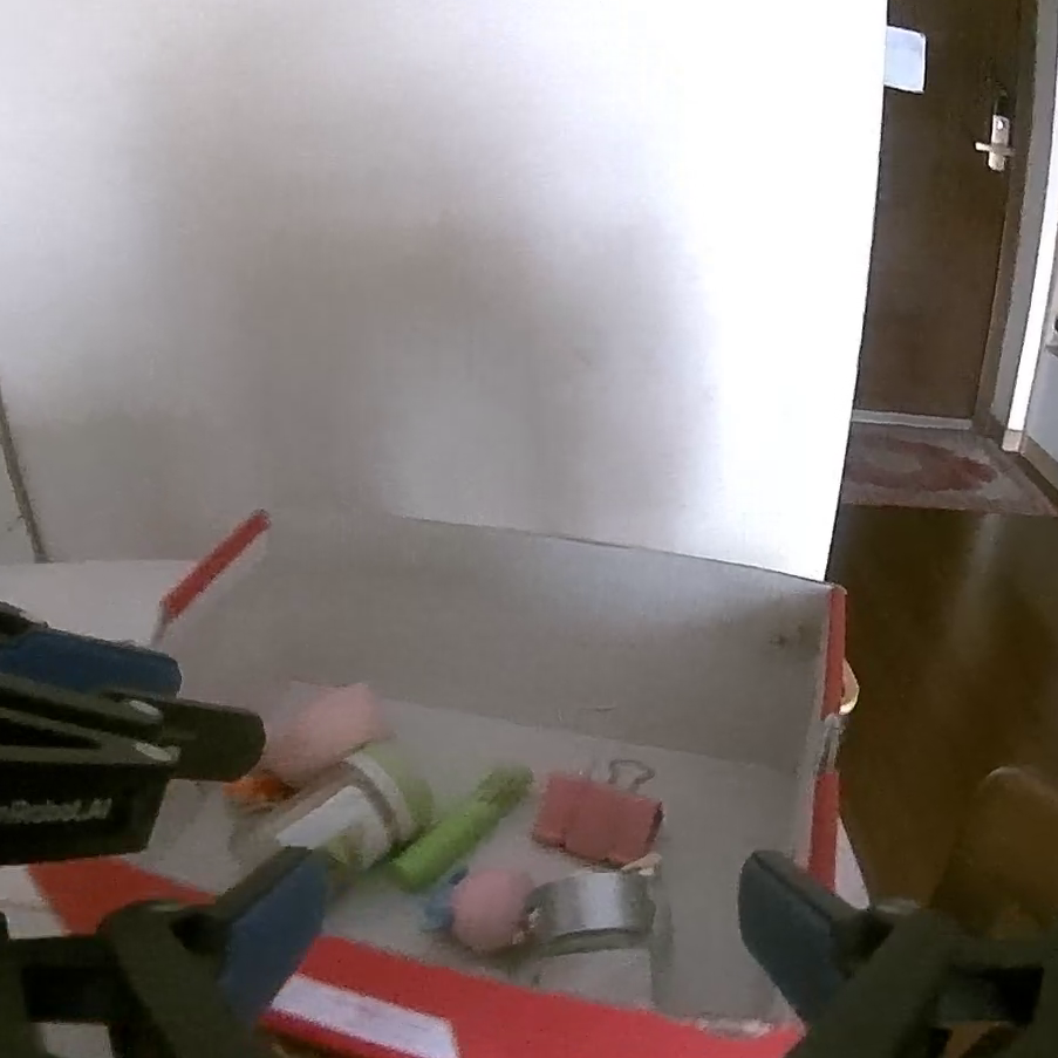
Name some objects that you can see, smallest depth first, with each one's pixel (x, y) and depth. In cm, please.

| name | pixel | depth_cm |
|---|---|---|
| pink ball | [489, 907] | 30.8 |
| pink ball | [336, 724] | 35.3 |
| red binder clip | [606, 821] | 35.4 |
| green marker | [456, 835] | 35.4 |

